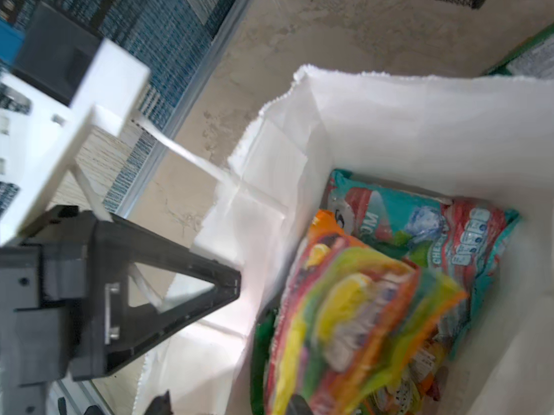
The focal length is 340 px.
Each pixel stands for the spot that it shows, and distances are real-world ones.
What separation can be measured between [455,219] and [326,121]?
0.12m

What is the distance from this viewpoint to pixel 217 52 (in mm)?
595

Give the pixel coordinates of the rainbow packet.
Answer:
(350,315)

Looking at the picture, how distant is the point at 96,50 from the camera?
0.13 meters

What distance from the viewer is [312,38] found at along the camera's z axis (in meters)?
0.51

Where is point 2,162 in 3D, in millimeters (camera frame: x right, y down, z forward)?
(-116, -18, 128)

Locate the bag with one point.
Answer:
[427, 104]

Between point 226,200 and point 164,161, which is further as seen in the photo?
point 164,161

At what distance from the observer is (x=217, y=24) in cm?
64.8

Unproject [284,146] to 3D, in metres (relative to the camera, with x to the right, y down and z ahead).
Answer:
(0.003, -0.031, 0.192)

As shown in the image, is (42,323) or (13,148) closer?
(42,323)

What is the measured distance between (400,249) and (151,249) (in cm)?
19.7

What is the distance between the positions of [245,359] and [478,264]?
17.4 centimetres

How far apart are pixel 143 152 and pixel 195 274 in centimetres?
52.8

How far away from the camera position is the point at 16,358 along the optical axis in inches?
3.86

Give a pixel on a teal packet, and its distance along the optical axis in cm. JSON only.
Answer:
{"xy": [442, 228], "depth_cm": 26.2}

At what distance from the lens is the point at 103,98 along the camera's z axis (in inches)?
5.01

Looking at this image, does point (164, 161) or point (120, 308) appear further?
point (164, 161)

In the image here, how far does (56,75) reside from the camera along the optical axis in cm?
12.1

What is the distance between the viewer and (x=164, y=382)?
160 mm
